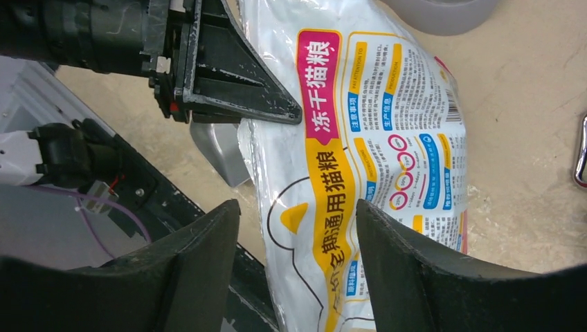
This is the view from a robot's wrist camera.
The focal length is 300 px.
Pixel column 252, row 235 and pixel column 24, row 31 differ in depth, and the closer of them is pixel column 24, row 31.
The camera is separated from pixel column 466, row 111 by 419 mm.
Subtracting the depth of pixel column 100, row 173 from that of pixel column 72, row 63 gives -307 mm.
